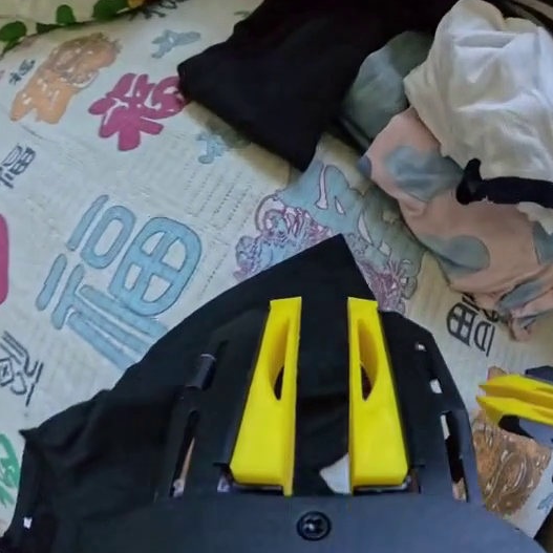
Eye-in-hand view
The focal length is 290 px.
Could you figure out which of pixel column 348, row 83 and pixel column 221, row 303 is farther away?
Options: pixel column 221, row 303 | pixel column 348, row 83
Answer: pixel column 348, row 83
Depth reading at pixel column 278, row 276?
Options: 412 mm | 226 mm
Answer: 226 mm
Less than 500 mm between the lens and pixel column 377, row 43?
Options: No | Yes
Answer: Yes
